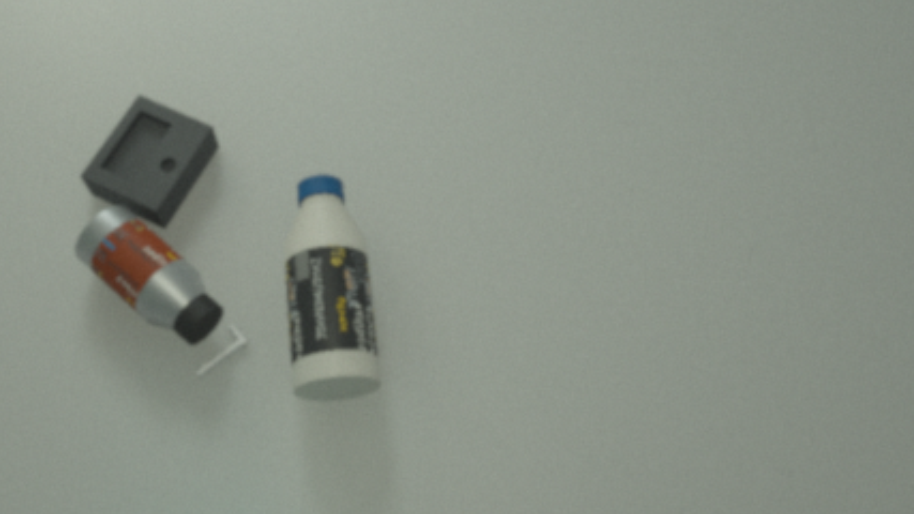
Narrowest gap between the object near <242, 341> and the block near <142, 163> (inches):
3.3
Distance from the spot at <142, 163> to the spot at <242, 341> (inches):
5.5
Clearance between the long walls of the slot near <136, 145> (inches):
1.0
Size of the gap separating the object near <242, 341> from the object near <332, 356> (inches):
1.2
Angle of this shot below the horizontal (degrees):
66
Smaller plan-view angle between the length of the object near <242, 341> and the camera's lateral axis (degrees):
42
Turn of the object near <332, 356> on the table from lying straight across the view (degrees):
82
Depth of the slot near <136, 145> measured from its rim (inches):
0.3
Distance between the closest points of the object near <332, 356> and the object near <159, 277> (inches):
1.6
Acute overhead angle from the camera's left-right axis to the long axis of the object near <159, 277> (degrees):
39
